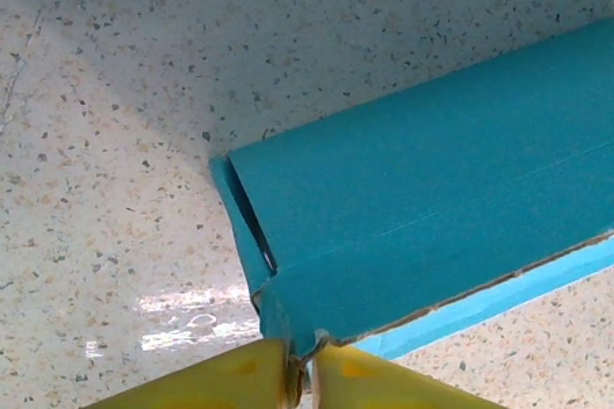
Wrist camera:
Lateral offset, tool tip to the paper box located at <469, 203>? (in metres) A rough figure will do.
0.04 metres right.

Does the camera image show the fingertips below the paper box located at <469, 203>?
Yes.

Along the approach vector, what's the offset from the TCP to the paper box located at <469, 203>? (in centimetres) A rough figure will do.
Around 4 centimetres.

